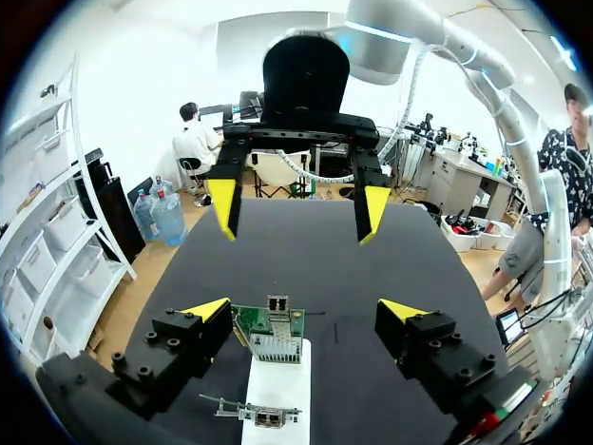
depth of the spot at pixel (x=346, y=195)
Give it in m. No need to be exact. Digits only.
2.2
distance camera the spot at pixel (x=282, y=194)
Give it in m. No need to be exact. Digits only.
2.0
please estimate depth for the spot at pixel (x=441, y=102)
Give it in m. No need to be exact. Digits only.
2.0
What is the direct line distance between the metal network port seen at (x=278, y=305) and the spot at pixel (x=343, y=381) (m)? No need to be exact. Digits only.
0.2
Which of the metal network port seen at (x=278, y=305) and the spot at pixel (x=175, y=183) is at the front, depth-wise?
metal network port seen at (x=278, y=305)
